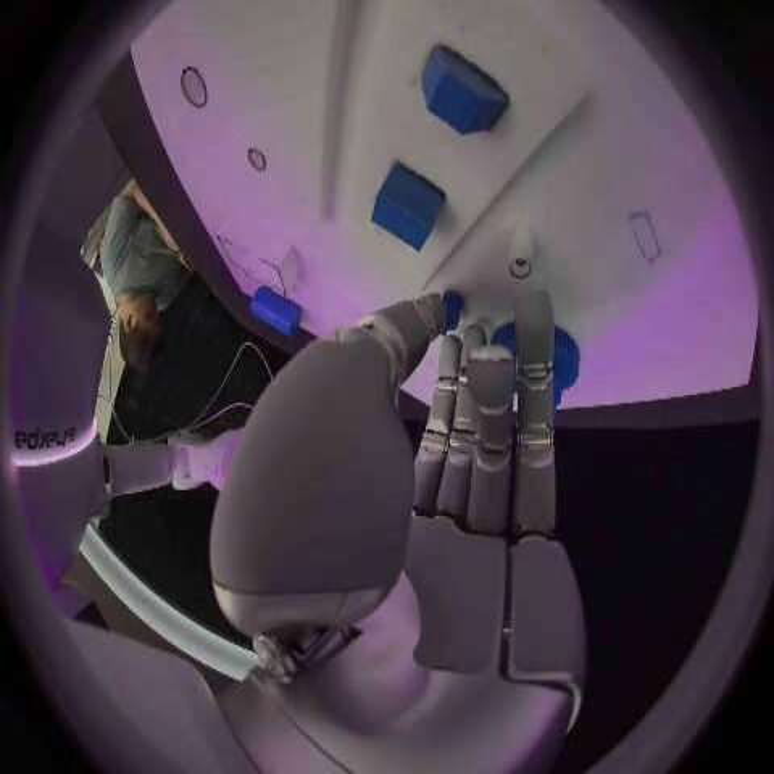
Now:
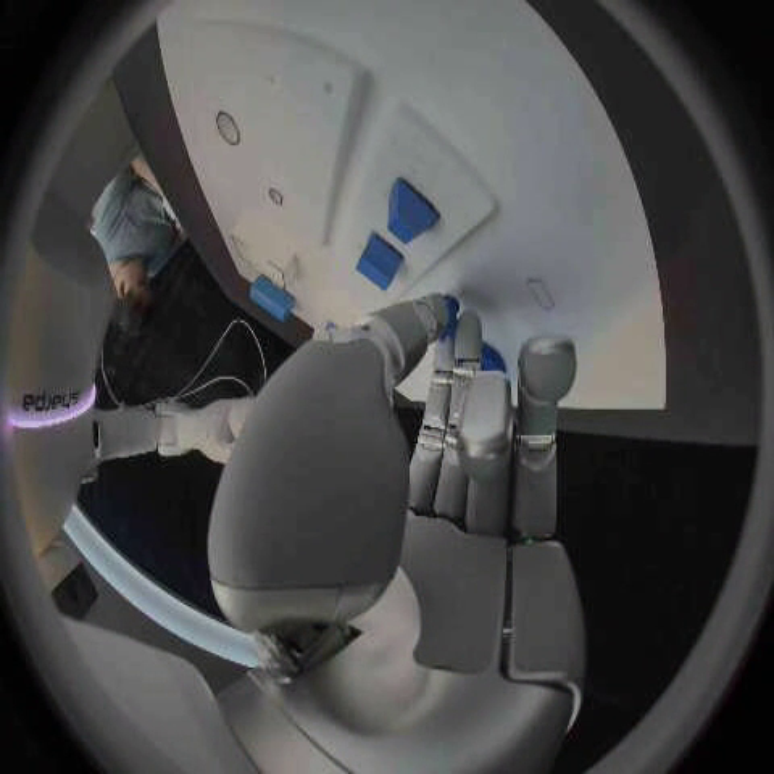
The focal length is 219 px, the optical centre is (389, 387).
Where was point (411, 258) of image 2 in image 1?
[456, 197]
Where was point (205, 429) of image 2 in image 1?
[217, 461]
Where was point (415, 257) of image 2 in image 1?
[461, 193]
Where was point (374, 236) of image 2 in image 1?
[399, 166]
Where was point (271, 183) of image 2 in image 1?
[250, 142]
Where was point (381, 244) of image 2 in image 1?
[410, 177]
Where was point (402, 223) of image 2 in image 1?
[455, 90]
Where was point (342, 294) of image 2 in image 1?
[356, 288]
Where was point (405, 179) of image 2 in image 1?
[446, 46]
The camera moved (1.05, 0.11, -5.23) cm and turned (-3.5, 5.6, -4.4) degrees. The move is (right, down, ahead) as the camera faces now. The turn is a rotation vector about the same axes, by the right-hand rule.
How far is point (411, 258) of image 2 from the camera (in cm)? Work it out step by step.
Same point in image 1: (456, 197)
Lens distortion: too large to triangulate
Depth ≈ 11.6 cm
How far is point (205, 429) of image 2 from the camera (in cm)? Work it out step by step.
Same point in image 1: (217, 461)
Lens distortion: too large to triangulate
Depth ≈ 36.7 cm
